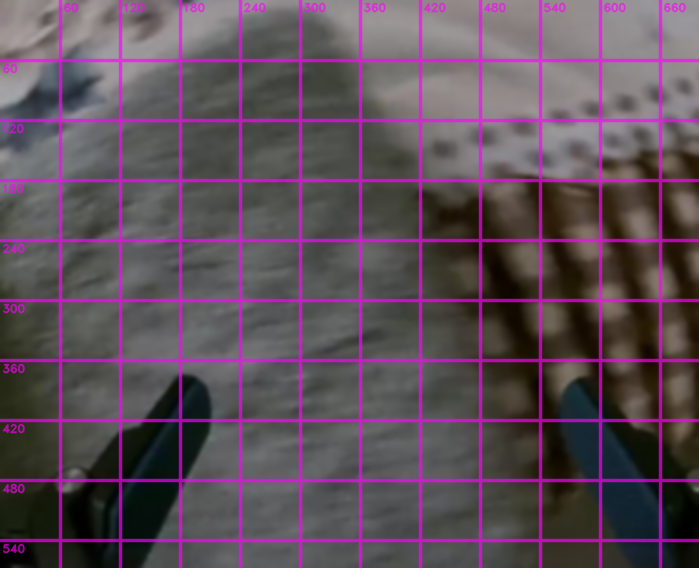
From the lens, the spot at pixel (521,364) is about 19.1 cm away.
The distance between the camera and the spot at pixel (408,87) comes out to 20.2 cm.
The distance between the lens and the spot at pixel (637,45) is 18.2 cm.
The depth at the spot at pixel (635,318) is 18.5 cm.
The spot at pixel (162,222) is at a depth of 18.5 cm.
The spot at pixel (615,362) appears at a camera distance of 18.6 cm.
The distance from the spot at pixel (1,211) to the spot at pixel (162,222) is 10.7 cm.
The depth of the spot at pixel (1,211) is 19.7 cm.
